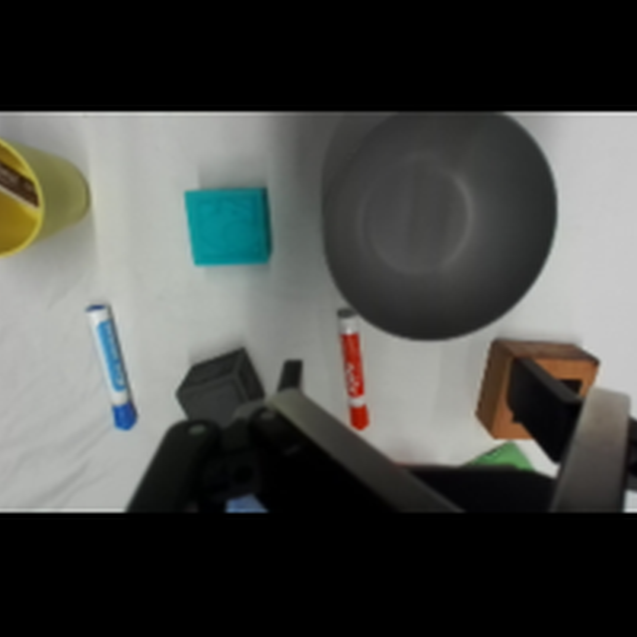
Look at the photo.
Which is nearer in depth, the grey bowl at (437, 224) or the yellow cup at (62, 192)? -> The yellow cup
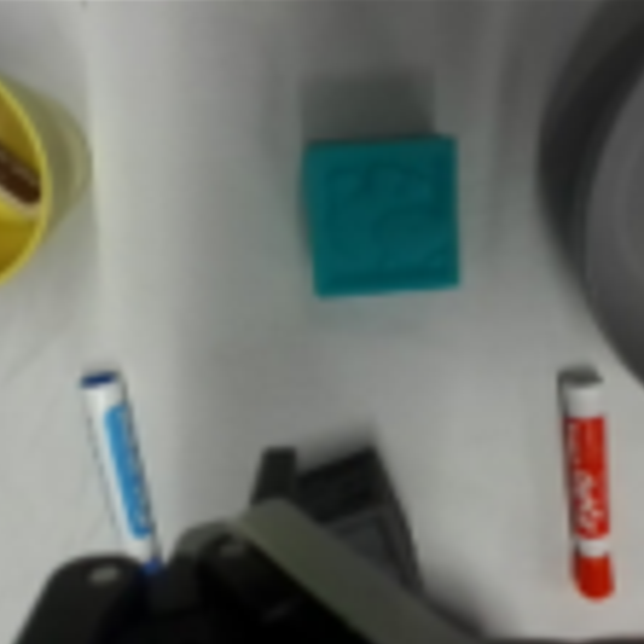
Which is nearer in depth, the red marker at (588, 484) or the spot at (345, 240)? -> The spot at (345, 240)
